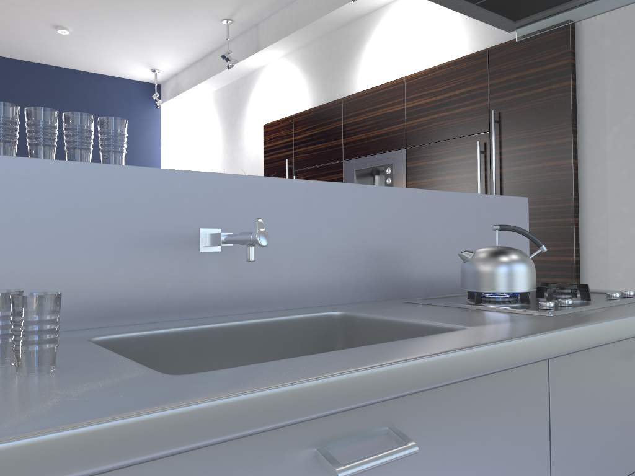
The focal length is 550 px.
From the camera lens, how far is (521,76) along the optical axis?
3.72 meters

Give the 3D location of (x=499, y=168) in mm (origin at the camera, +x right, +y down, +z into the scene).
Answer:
(1275, -484, 3852)

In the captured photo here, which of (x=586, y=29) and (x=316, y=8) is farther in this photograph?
(x=316, y=8)

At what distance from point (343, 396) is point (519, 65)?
3.51 m

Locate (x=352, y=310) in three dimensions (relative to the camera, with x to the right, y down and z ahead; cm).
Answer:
(10, 21, 160)

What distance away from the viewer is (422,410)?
945 millimetres

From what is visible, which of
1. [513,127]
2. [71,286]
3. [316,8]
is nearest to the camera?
[71,286]

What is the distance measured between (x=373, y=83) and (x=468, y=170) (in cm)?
139

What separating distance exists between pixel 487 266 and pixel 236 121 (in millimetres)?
5717

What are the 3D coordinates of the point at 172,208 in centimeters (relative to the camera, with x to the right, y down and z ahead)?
(-37, -8, 142)

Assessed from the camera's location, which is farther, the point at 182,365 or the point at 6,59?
the point at 6,59

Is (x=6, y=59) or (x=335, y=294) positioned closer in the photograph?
(x=335, y=294)

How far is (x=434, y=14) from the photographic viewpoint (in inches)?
173

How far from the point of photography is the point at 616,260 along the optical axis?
10.8 feet

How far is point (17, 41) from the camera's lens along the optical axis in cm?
631

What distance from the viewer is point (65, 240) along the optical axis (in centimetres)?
126

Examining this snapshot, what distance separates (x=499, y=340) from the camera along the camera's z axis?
1059mm

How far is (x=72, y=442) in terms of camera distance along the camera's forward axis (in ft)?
1.89

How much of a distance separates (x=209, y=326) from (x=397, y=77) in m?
3.83

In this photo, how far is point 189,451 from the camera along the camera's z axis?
682 mm

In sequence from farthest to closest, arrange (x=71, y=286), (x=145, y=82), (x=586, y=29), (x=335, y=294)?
1. (x=145, y=82)
2. (x=586, y=29)
3. (x=335, y=294)
4. (x=71, y=286)

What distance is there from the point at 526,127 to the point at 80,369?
3.47 metres

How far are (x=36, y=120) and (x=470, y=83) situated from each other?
11.2 ft
